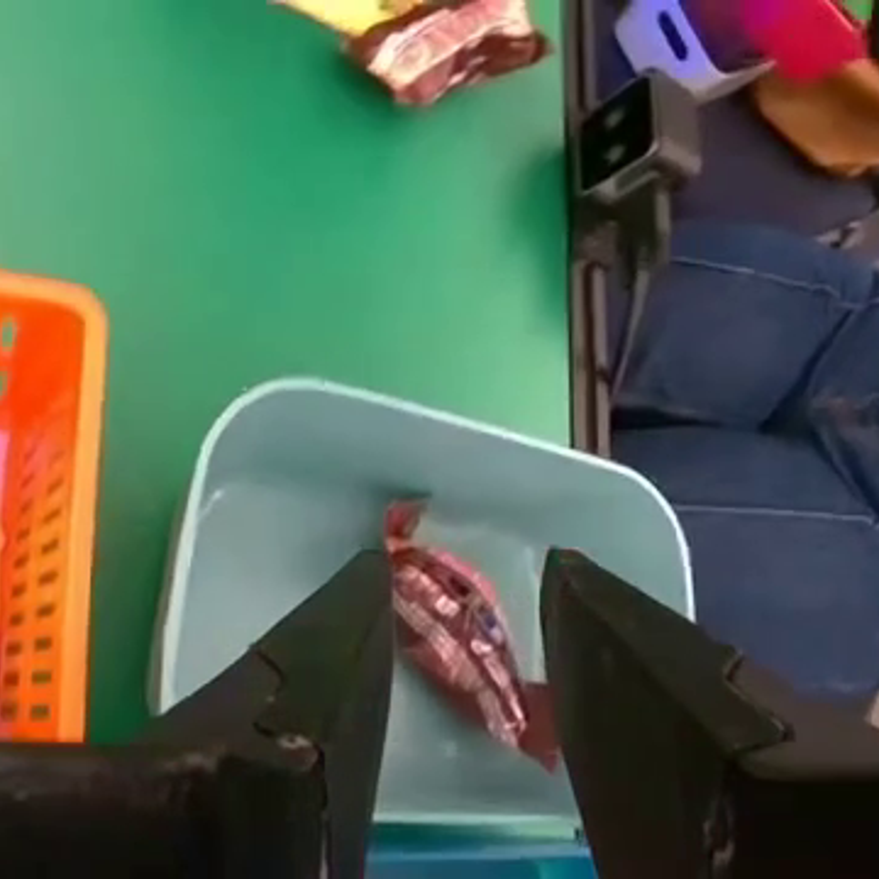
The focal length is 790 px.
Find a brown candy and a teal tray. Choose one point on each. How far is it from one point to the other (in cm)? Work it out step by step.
Brown candy: at (452, 633), depth ≈ 23.6 cm
Teal tray: at (323, 450), depth ≈ 22.8 cm
Gap in the image plane ≈ 6.7 cm
Depth gap = 23.6 - 22.8 = 0.8 cm
Distance = √(gap in the image plane² + depth gap²) = √(6.7² + 0.8²) = 6.7 cm
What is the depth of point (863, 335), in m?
0.60
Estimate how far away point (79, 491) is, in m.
0.17
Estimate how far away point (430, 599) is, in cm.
23.2
